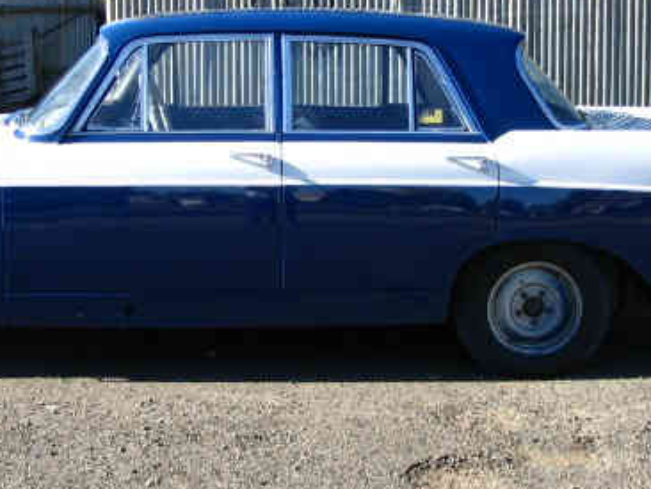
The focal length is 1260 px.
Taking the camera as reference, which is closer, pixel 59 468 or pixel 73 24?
pixel 59 468

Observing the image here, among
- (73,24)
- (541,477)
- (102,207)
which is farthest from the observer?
(73,24)

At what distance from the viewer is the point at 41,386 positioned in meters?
5.77

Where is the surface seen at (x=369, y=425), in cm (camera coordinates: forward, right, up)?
(524, 18, -75)

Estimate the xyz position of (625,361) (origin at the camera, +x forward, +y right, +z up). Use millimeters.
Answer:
(6357, 1493, -585)

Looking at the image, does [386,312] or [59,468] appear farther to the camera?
[386,312]

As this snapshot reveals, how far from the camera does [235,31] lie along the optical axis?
5914 millimetres

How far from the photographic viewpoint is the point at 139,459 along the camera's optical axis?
4.81 meters

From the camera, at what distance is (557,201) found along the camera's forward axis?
5.84 m

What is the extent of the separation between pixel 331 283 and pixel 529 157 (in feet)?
3.55

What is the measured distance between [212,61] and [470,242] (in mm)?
1479

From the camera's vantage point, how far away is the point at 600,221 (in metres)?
5.88

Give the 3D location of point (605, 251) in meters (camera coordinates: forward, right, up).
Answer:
(5.94, 1.31, -0.03)

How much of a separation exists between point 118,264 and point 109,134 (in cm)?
60

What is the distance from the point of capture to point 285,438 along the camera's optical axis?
5074 millimetres

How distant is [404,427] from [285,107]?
1.62 metres

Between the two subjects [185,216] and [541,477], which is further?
[185,216]

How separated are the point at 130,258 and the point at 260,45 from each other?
1.18 m

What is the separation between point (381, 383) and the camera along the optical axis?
594 centimetres

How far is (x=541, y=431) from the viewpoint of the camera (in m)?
5.19

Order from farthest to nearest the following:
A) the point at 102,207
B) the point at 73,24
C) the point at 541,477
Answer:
the point at 73,24 > the point at 102,207 > the point at 541,477

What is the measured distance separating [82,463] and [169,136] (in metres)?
1.68

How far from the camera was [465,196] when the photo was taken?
5800mm
